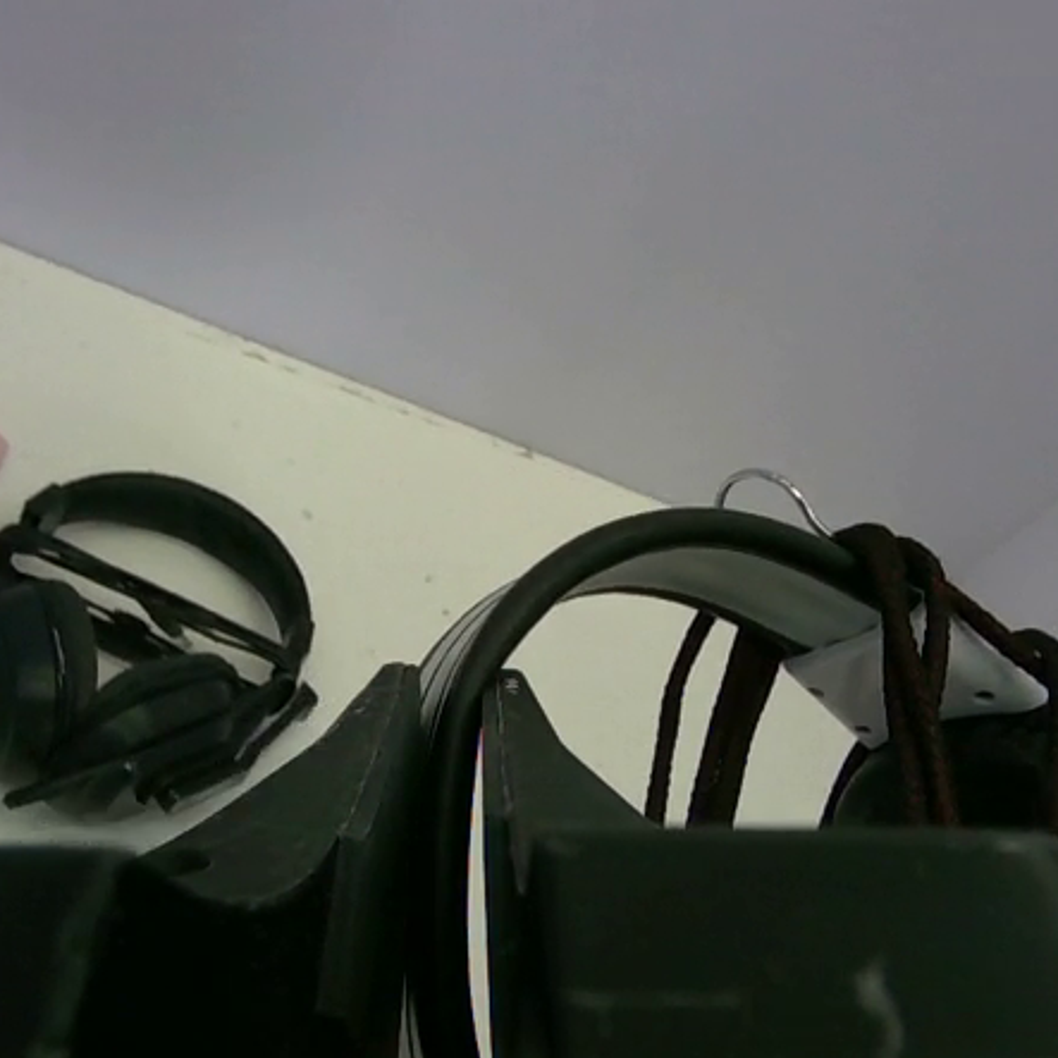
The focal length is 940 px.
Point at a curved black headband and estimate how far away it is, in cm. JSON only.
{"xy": [185, 512], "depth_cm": 51.5}
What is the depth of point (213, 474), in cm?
57.7
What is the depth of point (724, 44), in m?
0.555
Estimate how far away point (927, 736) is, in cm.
16.9
